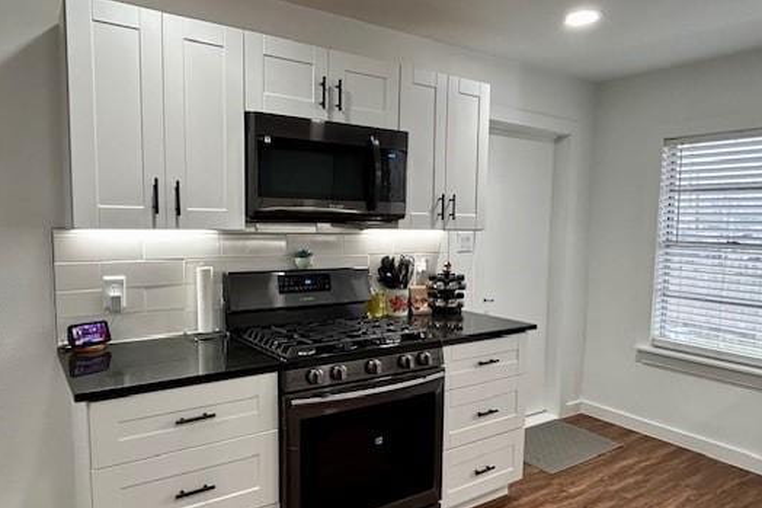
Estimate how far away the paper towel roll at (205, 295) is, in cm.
254.1
